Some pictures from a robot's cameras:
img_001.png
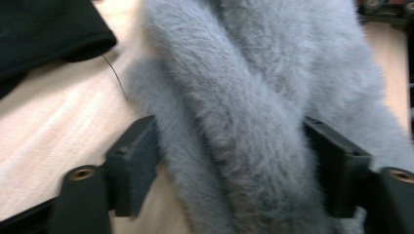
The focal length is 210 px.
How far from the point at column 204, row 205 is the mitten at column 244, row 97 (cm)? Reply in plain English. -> Measured in 3D, the distance from the mitten at column 244, row 97 to the point at column 204, row 205 is 4.6 cm.
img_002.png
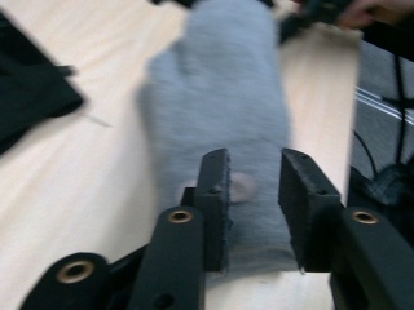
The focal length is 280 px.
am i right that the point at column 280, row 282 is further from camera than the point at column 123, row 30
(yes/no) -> No
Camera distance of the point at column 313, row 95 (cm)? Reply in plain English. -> Along the camera's viewing axis, the point at column 313, row 95 is 29.3 cm out.
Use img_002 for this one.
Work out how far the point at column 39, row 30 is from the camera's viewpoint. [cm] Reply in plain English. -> The camera sees the point at column 39, row 30 at a depth of 27.3 cm.
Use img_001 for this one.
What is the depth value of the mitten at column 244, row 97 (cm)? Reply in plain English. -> The mitten at column 244, row 97 lies at roughly 8.5 cm from the camera.
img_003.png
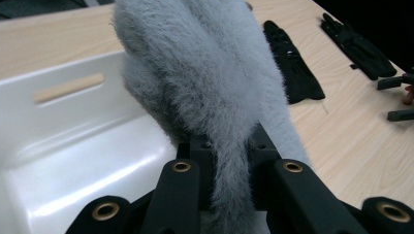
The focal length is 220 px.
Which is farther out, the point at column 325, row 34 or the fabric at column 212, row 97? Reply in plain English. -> Measured from the camera, the farther of the point at column 325, row 34 and the fabric at column 212, row 97 is the point at column 325, row 34.
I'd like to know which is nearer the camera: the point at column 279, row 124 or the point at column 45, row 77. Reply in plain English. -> Of the two, the point at column 279, row 124 and the point at column 45, row 77, the one nearest the camera is the point at column 279, row 124.
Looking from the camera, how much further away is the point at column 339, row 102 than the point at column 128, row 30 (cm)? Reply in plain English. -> Subtracting the depth of the point at column 128, row 30 from that of the point at column 339, row 102 gives 34.3 cm.
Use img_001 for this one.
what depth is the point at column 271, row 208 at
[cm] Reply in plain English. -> The point at column 271, row 208 is at a depth of 7.6 cm.
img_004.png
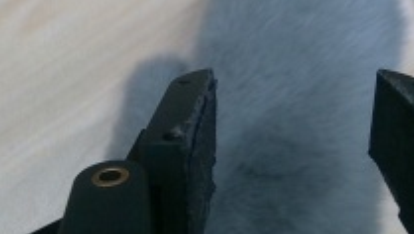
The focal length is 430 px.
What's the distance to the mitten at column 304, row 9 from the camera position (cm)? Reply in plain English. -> The z-distance from the camera to the mitten at column 304, row 9 is 18.3 cm.
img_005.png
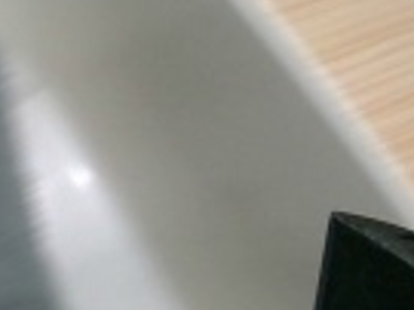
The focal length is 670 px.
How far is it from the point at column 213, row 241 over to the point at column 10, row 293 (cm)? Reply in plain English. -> In the real scene, the point at column 213, row 241 and the point at column 10, row 293 are separated by 6.8 cm, point to point.
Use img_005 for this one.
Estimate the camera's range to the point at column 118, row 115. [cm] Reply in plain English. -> The picture puts the point at column 118, row 115 at a depth of 23.6 cm.
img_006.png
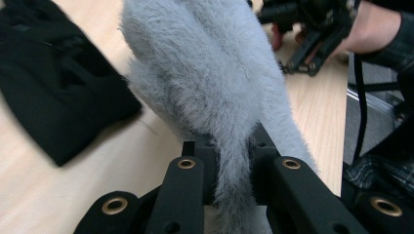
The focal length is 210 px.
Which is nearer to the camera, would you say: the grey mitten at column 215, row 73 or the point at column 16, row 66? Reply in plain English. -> Measured from the camera, the closer of the grey mitten at column 215, row 73 and the point at column 16, row 66 is the grey mitten at column 215, row 73.
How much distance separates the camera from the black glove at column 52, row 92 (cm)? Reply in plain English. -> The black glove at column 52, row 92 lies at roughly 19.0 cm from the camera.
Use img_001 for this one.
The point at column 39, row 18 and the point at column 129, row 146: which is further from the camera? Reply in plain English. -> Comparing how far the point at column 39, row 18 and the point at column 129, row 146 are from the camera, the farther is the point at column 39, row 18.
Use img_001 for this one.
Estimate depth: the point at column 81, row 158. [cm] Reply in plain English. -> In camera coordinates, the point at column 81, row 158 has a depth of 9.6 cm.
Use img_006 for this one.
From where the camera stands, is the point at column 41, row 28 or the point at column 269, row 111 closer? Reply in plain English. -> Depth-wise, of the point at column 41, row 28 and the point at column 269, row 111, the nearer is the point at column 269, row 111.
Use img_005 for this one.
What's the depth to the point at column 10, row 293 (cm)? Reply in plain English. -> Along the camera's viewing axis, the point at column 10, row 293 is 20.8 cm out.
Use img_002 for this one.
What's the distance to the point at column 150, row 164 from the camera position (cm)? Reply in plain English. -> The camera's distance to the point at column 150, row 164 comes out to 22.1 cm.
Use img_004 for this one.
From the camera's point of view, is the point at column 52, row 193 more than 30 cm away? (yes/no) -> No
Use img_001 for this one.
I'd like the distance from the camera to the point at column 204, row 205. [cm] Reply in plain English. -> The distance between the lens and the point at column 204, row 205 is 8.5 cm.
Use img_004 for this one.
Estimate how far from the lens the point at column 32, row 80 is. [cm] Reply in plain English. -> The point at column 32, row 80 has a depth from the camera of 18.5 cm.
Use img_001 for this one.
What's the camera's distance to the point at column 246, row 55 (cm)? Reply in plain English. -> The point at column 246, row 55 sits 9.5 cm from the camera.
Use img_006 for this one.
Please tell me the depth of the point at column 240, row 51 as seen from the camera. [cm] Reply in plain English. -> The depth of the point at column 240, row 51 is 9.8 cm.
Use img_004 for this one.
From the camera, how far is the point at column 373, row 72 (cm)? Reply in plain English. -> In camera coordinates, the point at column 373, row 72 has a depth of 17.2 cm.
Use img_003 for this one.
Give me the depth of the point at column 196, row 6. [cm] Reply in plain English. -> The point at column 196, row 6 appears at a camera distance of 9.4 cm.
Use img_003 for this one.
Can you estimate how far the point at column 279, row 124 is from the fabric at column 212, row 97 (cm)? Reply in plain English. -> The estimated distance from the point at column 279, row 124 to the fabric at column 212, row 97 is 4.2 cm.
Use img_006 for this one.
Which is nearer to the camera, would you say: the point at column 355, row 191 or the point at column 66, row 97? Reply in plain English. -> Out of the point at column 355, row 191 and the point at column 66, row 97, closest to the camera is the point at column 66, row 97.
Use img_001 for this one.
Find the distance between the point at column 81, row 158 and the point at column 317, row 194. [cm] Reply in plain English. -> Measured in 3D, the distance from the point at column 81, row 158 to the point at column 317, row 194 is 10.0 cm.
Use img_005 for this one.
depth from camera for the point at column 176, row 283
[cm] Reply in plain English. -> The point at column 176, row 283 is at a depth of 22.8 cm.
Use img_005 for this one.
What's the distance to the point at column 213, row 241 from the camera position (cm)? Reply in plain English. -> From where the picture was taken, the point at column 213, row 241 is about 22.2 cm away.
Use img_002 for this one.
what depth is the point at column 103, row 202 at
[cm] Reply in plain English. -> The point at column 103, row 202 lies at roughly 20.1 cm from the camera.
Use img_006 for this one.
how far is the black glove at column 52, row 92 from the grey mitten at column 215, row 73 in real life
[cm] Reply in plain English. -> The real-world distance between the grey mitten at column 215, row 73 and the black glove at column 52, row 92 is approximately 17.5 cm.
